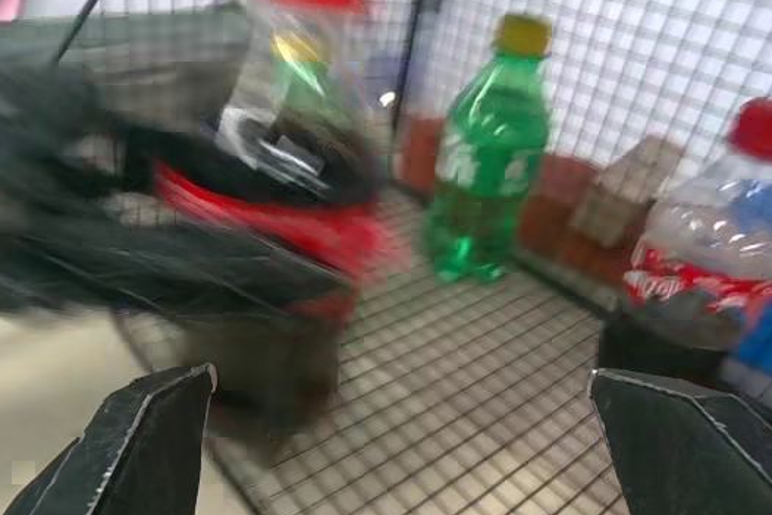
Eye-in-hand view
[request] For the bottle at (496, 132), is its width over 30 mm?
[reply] Yep
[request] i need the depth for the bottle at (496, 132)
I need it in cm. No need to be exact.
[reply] About 34 cm
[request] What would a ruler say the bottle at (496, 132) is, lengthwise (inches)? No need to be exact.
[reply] About 7 in
